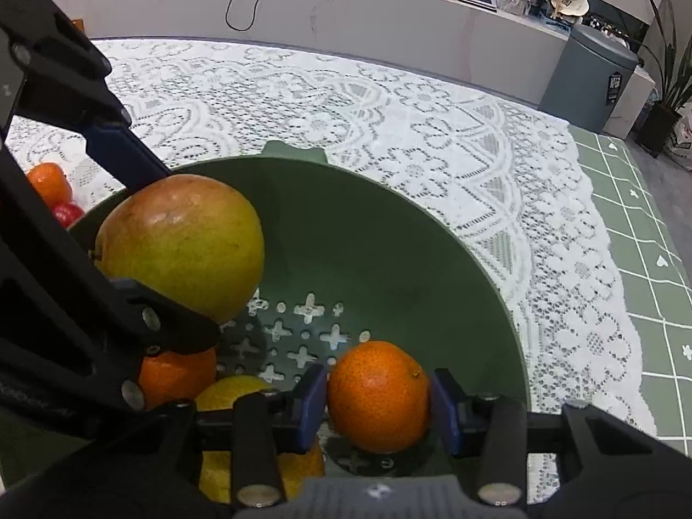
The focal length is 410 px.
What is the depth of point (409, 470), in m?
0.18
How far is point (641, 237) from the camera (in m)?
0.34
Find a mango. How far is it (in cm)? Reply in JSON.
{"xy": [184, 244], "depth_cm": 12.6}
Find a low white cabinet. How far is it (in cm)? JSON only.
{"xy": [331, 20], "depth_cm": 128.6}
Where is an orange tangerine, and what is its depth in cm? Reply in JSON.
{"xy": [378, 395], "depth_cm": 13.8}
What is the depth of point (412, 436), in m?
0.14
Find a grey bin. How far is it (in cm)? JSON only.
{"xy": [589, 69], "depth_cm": 106.7}
